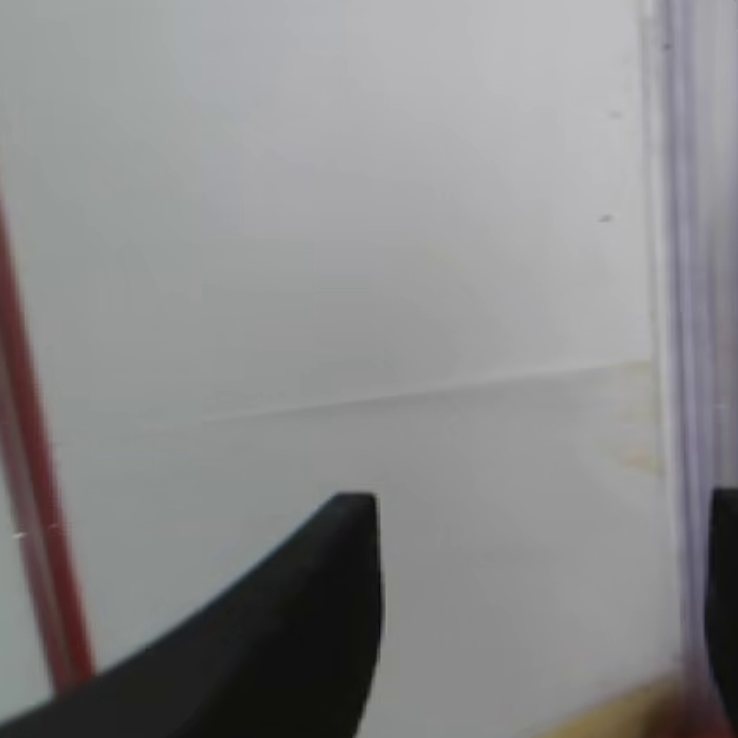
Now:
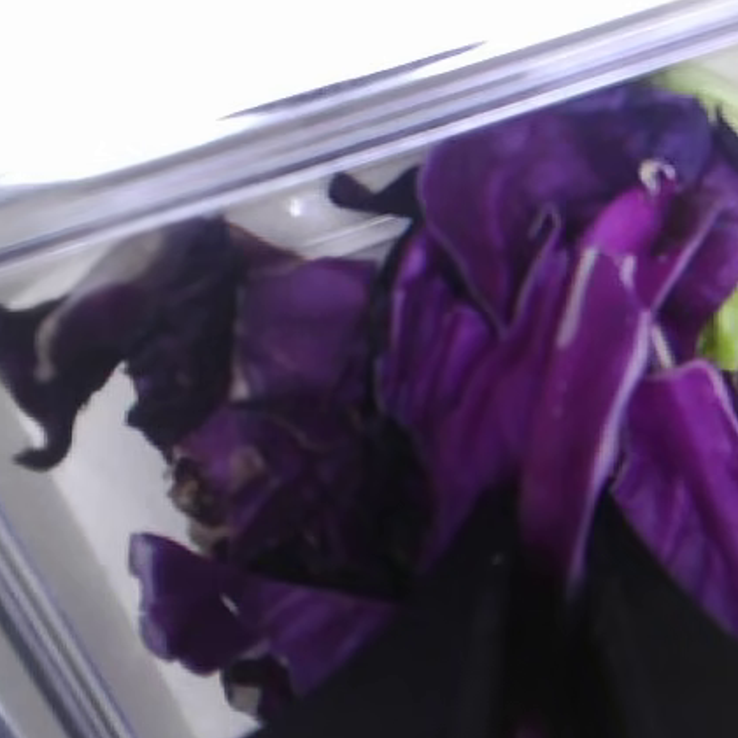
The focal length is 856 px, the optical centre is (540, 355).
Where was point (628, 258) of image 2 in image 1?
out of view
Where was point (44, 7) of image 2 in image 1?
out of view
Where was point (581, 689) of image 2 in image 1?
on the gripper
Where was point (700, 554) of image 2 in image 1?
out of view
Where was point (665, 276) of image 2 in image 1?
out of view
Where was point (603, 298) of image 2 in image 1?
out of view
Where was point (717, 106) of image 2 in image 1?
out of view
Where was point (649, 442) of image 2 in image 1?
out of view
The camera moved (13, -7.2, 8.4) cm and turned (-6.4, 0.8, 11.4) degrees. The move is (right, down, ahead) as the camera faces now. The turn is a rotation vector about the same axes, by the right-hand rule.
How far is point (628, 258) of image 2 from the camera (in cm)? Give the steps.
Same point in image 1: out of view, so can't triangulate
Depth by eye ~ 10.4 cm
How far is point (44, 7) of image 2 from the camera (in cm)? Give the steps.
Same point in image 1: out of view, so can't triangulate
Depth by eye ~ 11.5 cm
